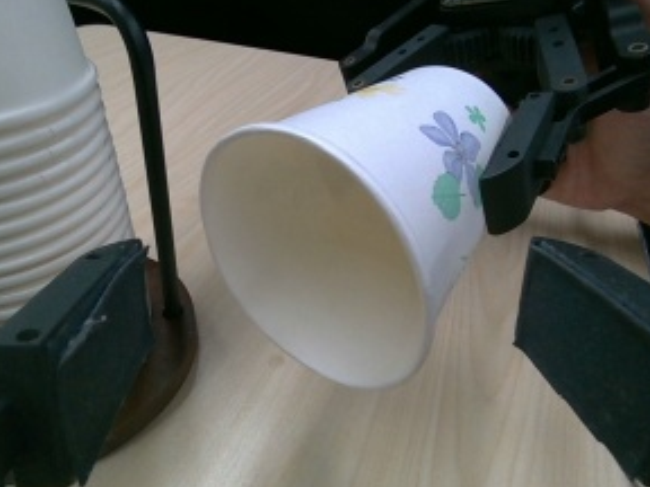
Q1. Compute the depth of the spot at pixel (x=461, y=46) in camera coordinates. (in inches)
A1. 7.7in.

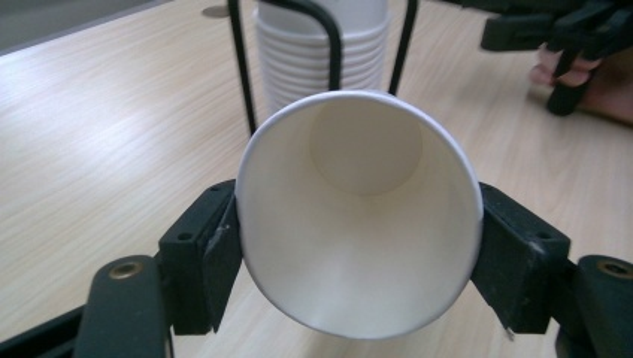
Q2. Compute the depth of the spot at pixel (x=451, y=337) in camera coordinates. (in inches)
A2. 6.6in.

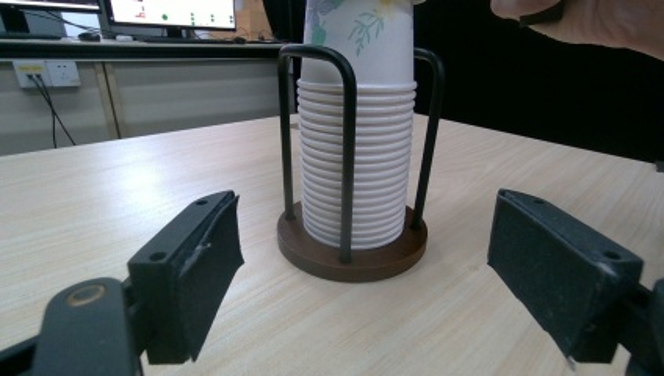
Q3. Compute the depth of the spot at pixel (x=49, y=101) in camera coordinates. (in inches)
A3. 47.3in.

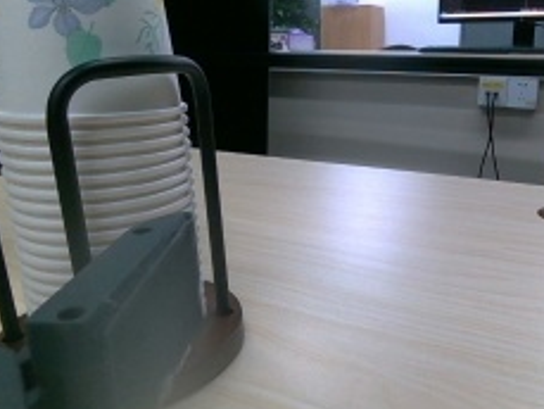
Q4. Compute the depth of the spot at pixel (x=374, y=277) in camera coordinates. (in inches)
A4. 11.8in.

